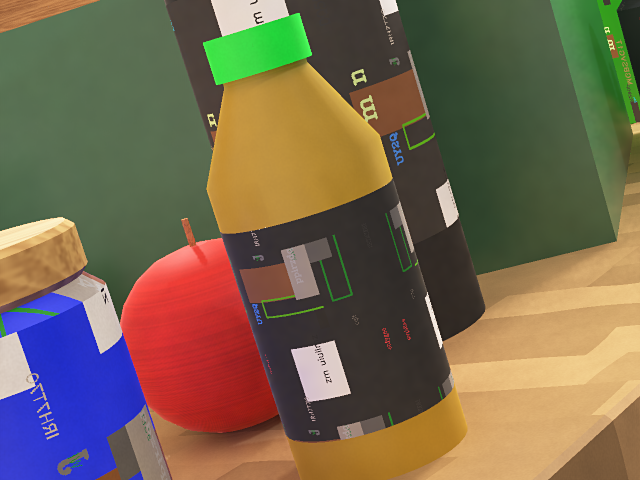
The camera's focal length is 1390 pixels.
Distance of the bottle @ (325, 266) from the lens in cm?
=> The distance between the camera and the bottle @ (325, 266) comes out to 39.6 centimetres.
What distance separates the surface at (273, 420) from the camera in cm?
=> Measured from the camera, the surface at (273, 420) is 50.4 centimetres away.
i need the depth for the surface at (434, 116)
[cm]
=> The distance between the camera and the surface at (434, 116) comes out to 62.2 centimetres.
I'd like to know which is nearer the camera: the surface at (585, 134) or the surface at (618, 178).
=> Between the surface at (585, 134) and the surface at (618, 178), the lens is nearest to the surface at (585, 134).
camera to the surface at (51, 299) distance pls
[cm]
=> The picture puts the surface at (51, 299) at a depth of 35.4 centimetres.
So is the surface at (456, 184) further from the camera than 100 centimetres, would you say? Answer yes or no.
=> No.
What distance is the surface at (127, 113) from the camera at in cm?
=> The range from the camera to the surface at (127, 113) is 65.7 centimetres.
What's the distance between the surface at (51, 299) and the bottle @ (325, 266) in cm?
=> The segment joining the surface at (51, 299) and the bottle @ (325, 266) has a length of 8.2 centimetres.
